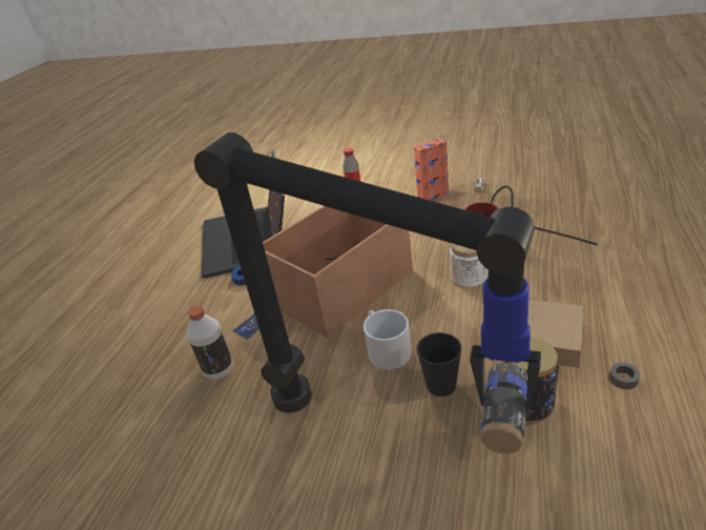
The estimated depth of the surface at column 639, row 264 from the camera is 1.273 metres.
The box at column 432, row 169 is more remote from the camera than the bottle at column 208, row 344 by 0.479 metres.
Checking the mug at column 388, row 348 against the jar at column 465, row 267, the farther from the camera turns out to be the jar.
